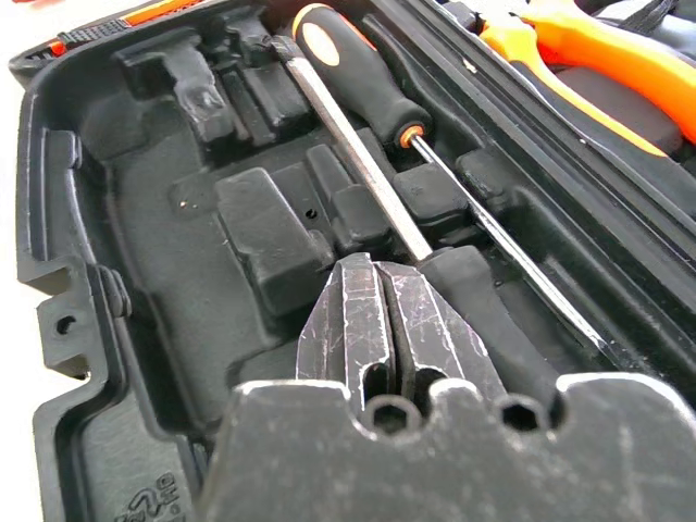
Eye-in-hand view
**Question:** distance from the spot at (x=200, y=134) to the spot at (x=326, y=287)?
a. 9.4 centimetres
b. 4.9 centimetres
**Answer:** a.

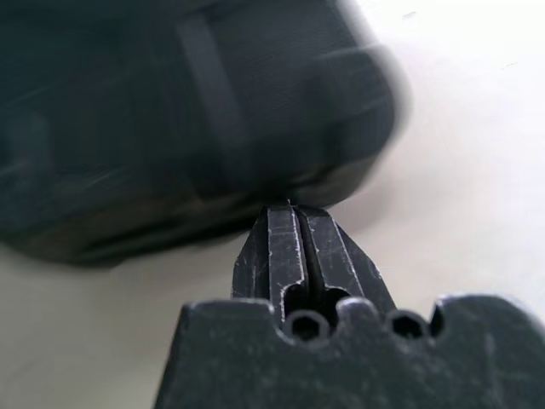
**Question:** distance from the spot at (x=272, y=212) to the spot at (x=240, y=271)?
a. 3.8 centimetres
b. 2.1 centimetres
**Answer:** b.

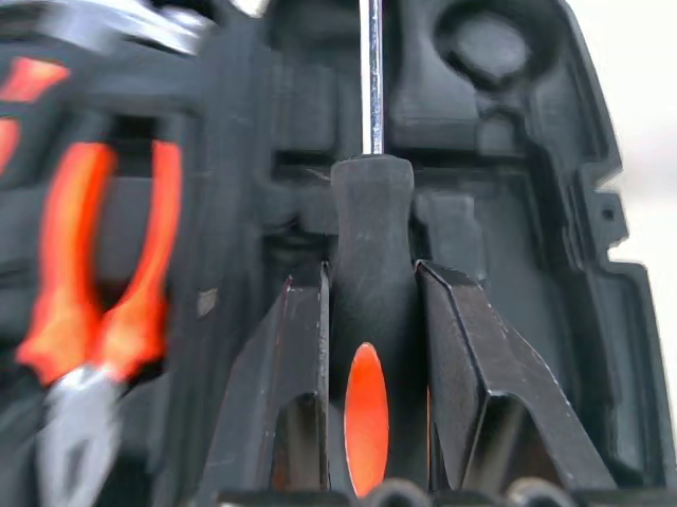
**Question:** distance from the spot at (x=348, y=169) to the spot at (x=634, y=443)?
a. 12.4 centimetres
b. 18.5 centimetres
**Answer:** a.

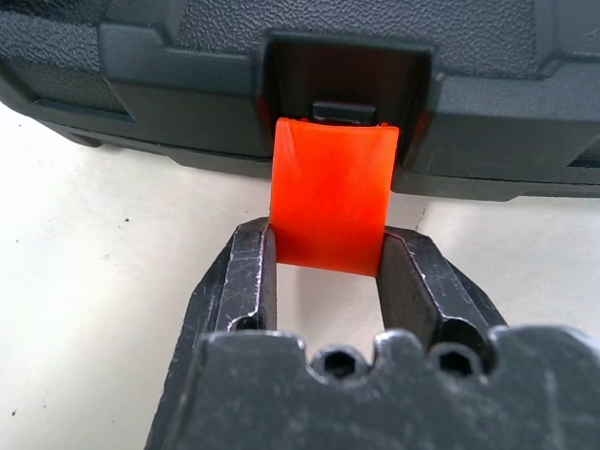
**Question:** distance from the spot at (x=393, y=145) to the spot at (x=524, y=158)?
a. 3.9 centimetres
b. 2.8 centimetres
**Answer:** b.

